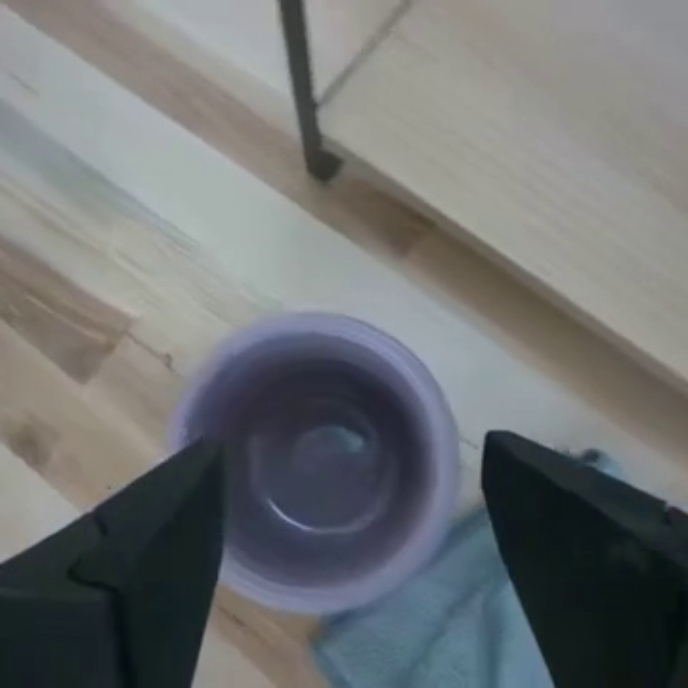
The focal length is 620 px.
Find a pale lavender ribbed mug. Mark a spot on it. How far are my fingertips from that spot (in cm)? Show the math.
Where the fingertips would meet: at (358, 454), depth ≈ 10.9 cm
Pale lavender ribbed mug: at (322, 528), depth ≈ 25.7 cm
Forward = object depth - fingertip depth = 25.7 - 10.9 = 14.8 cm
Right of the fingertips ≈ -0.1 cm
Down from the fingertips ≈ 5.6 cm
Straight-line distance = sqrt(forward^2 + right^2 + down^2) = sqrt(14.8^2 + (-0.1)^2 + 5.6^2) = 15.8 cm
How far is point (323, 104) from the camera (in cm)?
26.3
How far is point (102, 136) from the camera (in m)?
0.322
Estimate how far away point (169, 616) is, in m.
0.074
